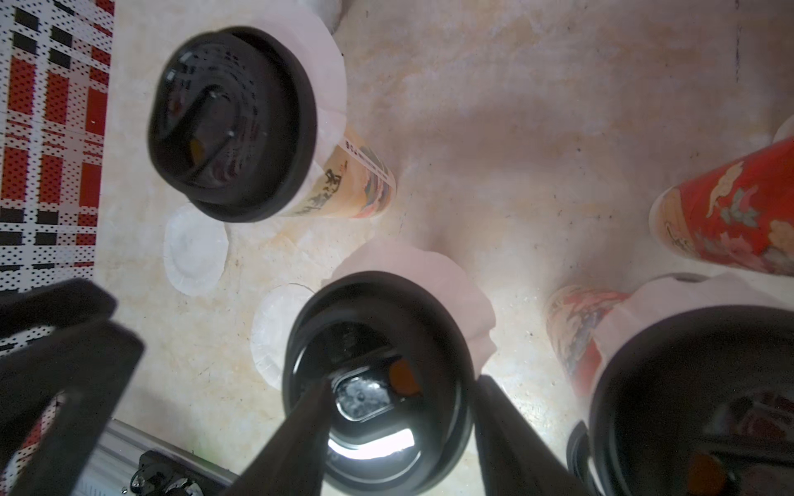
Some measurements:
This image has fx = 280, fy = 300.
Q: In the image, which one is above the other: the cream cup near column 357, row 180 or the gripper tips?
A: the cream cup near column 357, row 180
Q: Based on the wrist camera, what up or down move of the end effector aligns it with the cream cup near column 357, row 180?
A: up 3.7 cm
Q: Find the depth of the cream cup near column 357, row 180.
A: about 19.9 cm
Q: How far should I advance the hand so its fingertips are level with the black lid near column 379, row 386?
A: about 1.2 cm
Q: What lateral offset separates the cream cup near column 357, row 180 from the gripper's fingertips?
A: left 3.2 cm
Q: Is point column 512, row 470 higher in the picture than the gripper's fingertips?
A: no
